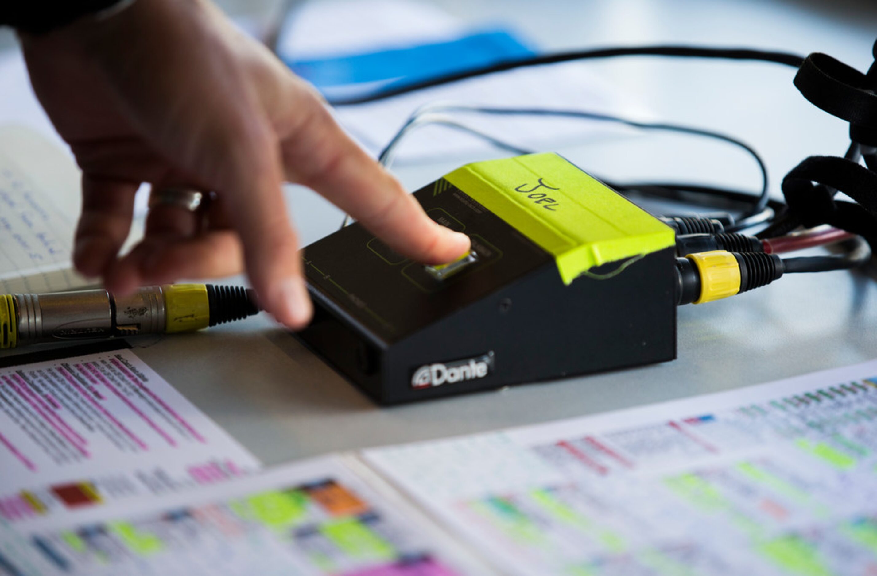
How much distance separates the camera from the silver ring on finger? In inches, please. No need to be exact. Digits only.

21

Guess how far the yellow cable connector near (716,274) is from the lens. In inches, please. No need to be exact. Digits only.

23

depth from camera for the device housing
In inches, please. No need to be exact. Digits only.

21

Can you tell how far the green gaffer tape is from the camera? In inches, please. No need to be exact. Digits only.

22

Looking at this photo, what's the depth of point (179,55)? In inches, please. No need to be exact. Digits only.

19

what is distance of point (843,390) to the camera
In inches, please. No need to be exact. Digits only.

22

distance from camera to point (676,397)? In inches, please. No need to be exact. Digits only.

22

